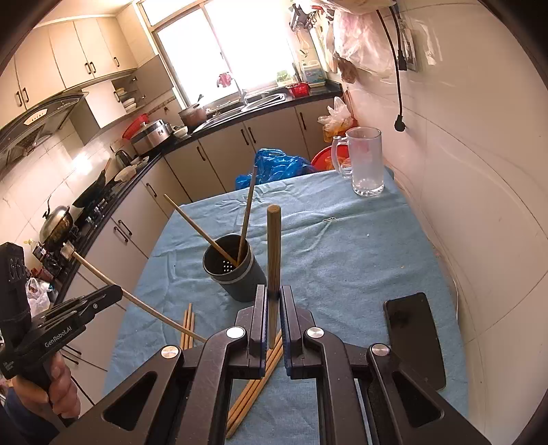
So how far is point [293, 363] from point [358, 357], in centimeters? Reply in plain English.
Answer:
Point [293, 363] and point [358, 357] are 2.6 cm apart.
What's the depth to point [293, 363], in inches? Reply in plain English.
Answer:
Point [293, 363] is at a depth of 2.7 in.
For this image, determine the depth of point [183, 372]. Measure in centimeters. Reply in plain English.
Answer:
The estimated depth of point [183, 372] from the camera is 6.3 cm.
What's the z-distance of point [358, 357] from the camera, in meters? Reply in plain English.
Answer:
Point [358, 357] appears at a camera distance of 0.068 m.
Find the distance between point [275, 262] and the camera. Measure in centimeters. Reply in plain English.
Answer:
In this image, the depth of point [275, 262] is roughly 11.0 cm.
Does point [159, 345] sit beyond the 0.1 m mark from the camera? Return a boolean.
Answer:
True
